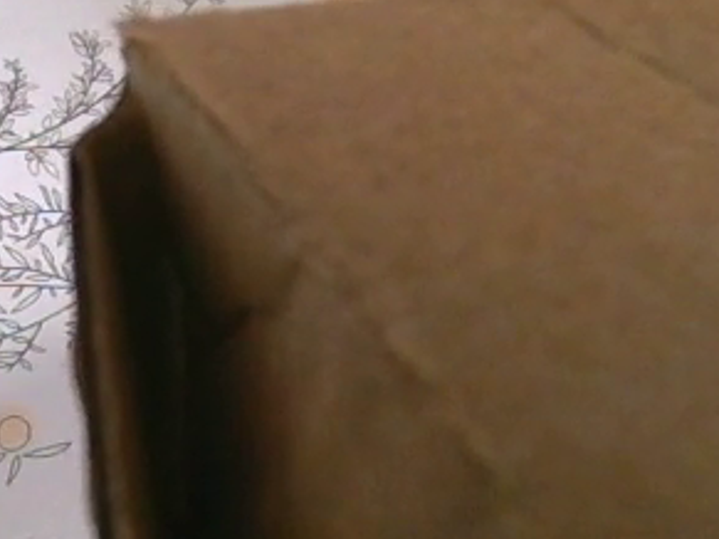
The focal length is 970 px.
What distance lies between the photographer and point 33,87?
251 millimetres

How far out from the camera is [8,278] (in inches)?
9.02

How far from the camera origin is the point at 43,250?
23.7 cm

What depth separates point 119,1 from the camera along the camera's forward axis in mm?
277
